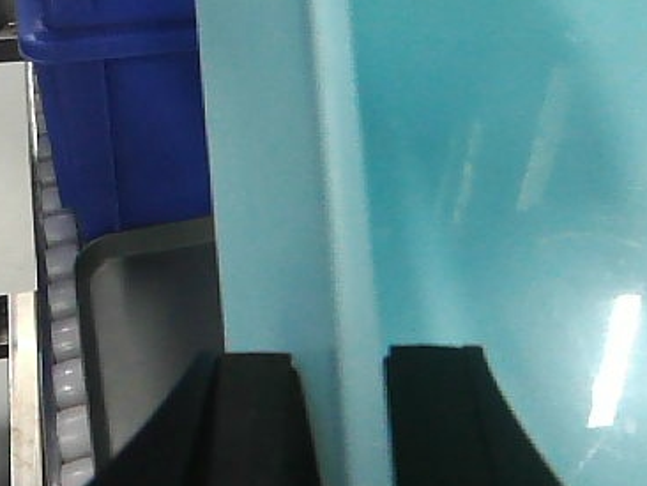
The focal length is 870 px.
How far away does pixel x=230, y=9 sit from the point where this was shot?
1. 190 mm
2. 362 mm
1.

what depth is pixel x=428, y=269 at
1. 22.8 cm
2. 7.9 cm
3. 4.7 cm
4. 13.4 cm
1.

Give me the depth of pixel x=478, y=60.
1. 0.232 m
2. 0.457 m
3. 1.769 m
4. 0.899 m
1.

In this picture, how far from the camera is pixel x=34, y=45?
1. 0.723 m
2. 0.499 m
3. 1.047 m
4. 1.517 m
2.

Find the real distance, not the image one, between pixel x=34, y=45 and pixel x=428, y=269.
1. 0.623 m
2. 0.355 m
2.

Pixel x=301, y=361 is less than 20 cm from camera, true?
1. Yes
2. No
1.

